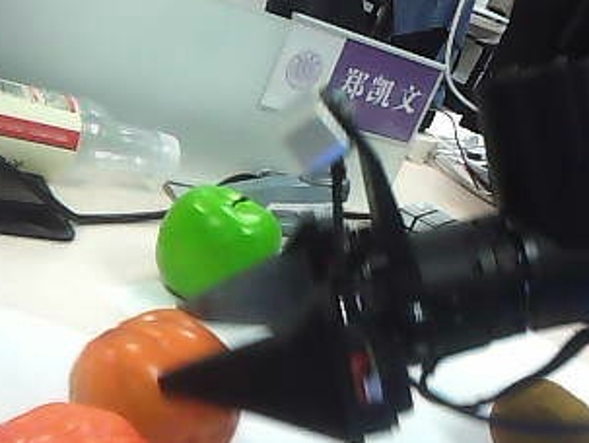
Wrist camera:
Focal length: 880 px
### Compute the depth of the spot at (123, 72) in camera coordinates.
Around 0.721 metres

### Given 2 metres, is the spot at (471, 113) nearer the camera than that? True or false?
True

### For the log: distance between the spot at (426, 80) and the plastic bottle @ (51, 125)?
Around 0.377 metres

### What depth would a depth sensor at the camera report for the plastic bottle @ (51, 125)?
Around 0.640 metres

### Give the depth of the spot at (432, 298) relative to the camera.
Around 0.364 metres

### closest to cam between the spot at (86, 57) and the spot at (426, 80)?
The spot at (86, 57)

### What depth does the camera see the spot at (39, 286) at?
Around 0.530 metres

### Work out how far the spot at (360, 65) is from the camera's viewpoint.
Around 0.806 metres

